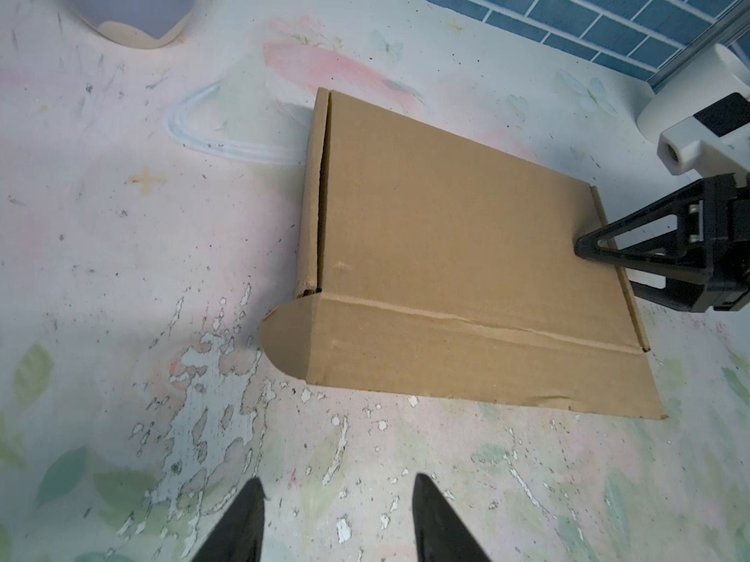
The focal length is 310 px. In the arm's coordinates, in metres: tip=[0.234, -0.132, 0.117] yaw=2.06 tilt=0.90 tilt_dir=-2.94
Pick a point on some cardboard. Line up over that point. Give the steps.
Cardboard: at (449, 299)
Where the gripper would land: (276, 458)
Gap right in the image: about 0.095 m
Gap up in the image: about 0.087 m
Image right, in the arm's axes = (cos(yaw), sin(yaw)) = (cos(2.06), sin(2.06)) = (-0.470, 0.883)
Image up, in the arm's axes = (-sin(yaw), cos(yaw)) = (-0.883, -0.470)
Move = gap right * image right + gap up * image up = 0.095 * (-0.470, 0.883) + 0.087 * (-0.883, -0.470) = (-0.121, 0.043) m
Goal = tip + move = (0.234, -0.132) + (-0.121, 0.043) = (0.113, -0.089) m
Distance to move = sqrt((-0.121)^2 + 0.043^2) = 0.128 m
Lined up to begin with (within 0.02 m)? 0.128 >= 0.02, so no
